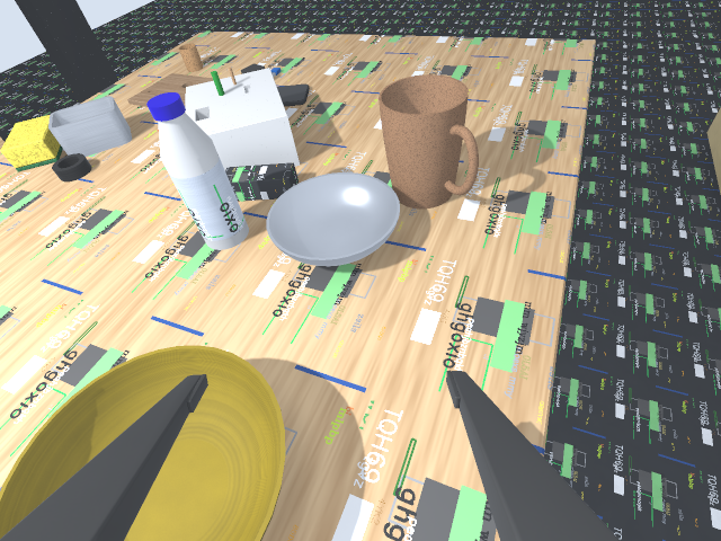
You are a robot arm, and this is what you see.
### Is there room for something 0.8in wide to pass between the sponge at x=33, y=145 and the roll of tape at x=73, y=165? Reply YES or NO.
YES.

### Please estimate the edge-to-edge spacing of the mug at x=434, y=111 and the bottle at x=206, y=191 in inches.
About 6.8in.

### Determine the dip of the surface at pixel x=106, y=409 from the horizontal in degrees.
About 56 deg.

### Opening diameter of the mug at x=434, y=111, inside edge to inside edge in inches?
About 3.4in.

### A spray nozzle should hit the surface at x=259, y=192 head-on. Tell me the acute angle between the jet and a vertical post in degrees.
About 90 deg.

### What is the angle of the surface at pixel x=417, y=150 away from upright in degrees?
About 3 deg.

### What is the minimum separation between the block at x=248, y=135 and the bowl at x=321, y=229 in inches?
About 3.8in.

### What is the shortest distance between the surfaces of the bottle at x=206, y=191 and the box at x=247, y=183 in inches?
About 1.5in.

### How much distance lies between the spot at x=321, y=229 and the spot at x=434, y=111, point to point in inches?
About 7.4in.

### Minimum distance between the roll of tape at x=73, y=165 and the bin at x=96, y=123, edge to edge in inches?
About 0.8in.

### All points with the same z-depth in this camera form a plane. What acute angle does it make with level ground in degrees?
About 43 deg.

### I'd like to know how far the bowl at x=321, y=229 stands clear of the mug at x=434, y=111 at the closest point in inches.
About 0.6in.

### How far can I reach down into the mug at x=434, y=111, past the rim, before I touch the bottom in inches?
About 4.6in.

